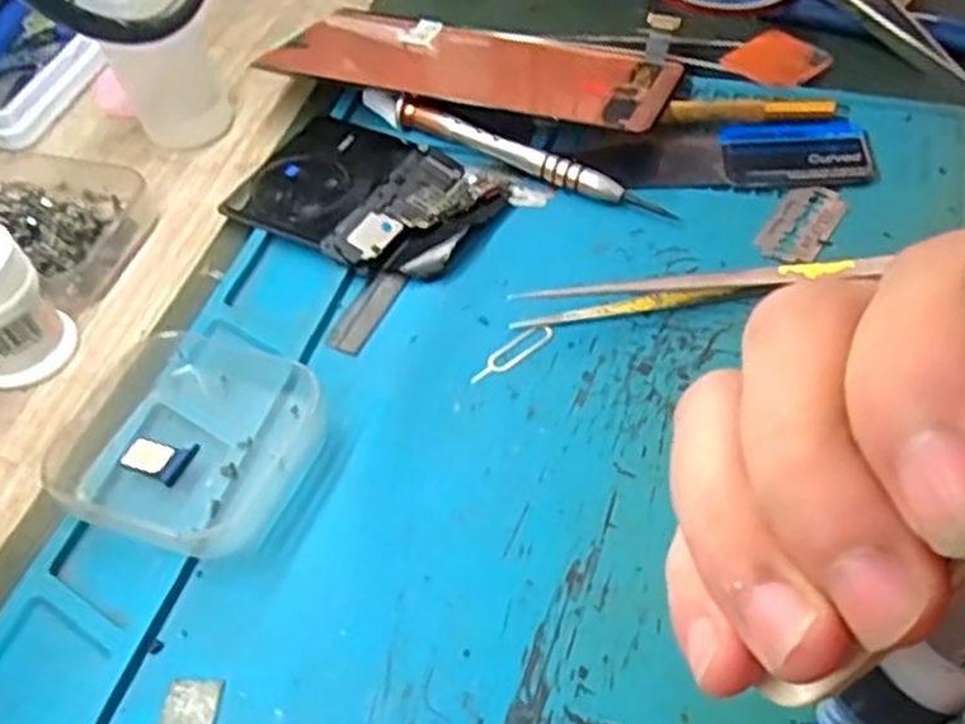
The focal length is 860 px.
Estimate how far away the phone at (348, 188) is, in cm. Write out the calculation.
Edge pixels: (223, 211), (507, 186)
Real size parallel to the image plane ≈ 10.3 cm
Size in the image = √((507 - 223)² + (211 - 186)²) = 285 px
Distance from the camera = focal length · real size / size in the image = 860 · 10.3 / 285 = 31.1 cm
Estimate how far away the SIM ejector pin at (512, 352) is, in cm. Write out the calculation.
Edge pixels: (472, 384), (550, 327)
Real size parallel to the image plane ≈ 3.1 cm
Size in the image = √((550 - 472)² + (384 - 327)²) = 97 px
Distance from the camera = focal length · real size / size in the image = 860 · 3.1 / 97 = 27.5 cm
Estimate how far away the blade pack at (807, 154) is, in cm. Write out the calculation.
Edge pixels: (721, 159), (871, 151)
Real size parallel to the image plane ≈ 5.6 cm
Size in the image = √((871 - 721)² + (159 - 151)²) = 150 px
Distance from the camera = focal length · real size / size in the image = 860 · 5.6 / 150 = 32.1 cm
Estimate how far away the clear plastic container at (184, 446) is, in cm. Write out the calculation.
Edge pixels: (86, 407), (298, 486)
Real size parallel to the image plane ≈ 6.5 cm
Size in the image = √((298 - 86)² + (486 - 407)²) = 226 px
Distance from the camera = focal length · real size / size in the image = 860 · 6.5 / 226 = 24.7 cm
